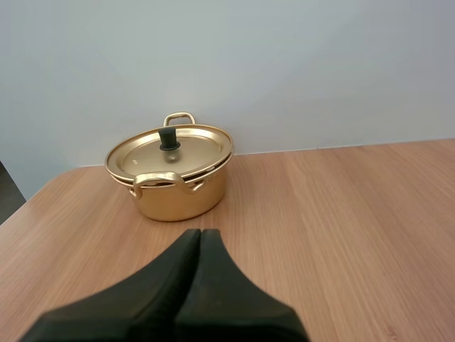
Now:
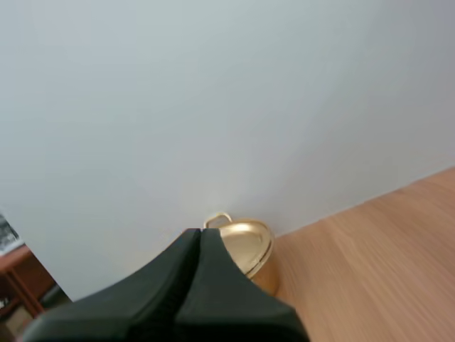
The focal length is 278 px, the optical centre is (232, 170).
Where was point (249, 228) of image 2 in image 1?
[212, 136]
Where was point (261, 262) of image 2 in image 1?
[216, 167]
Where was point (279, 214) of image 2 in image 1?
[244, 133]
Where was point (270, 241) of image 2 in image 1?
[230, 153]
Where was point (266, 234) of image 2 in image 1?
[228, 146]
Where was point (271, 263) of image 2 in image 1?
[223, 173]
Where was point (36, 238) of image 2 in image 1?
out of view
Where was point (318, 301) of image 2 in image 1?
[257, 219]
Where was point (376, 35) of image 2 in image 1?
out of view
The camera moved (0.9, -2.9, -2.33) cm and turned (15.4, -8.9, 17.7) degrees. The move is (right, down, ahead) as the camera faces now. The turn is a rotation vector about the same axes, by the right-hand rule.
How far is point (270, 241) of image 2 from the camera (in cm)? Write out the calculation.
Match in image 1: (230, 153)
Lens distortion: small
With the camera's turn undone = (230, 153) rotated by (-15.4, 8.9, -17.7) degrees = (280, 222)
Parallax in y = 222 - 241 = -19 px
Pixels from centre = 222 - 170 = 52 px
Depth = (focal length · move down - pixels from centre · move ahead) / parallax = (278 · (-2.9) - 52 · (-2.33)) / (-19) = (-806.2 - (-121.16)) / (-19) = -685.04 / (-19) = 36.1 cm
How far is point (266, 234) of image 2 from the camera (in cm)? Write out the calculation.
Match in image 1: (228, 146)
Lens distortion: small
With the camera's turn undone = (228, 146) rotated by (-15.4, 8.9, -17.7) degrees = (276, 216)
Parallax in y = 216 - 234 = -18 px
Pixels from centre = 216 - 170 = 46 px
Depth = (focal length · move down - pixels from centre · move ahead) / parallax = (278 · (-2.9) - 46 · (-2.33)) / (-18) = (-806.2 - (-107.18)) / (-18) = -699.02 / (-18) = 38.8 cm
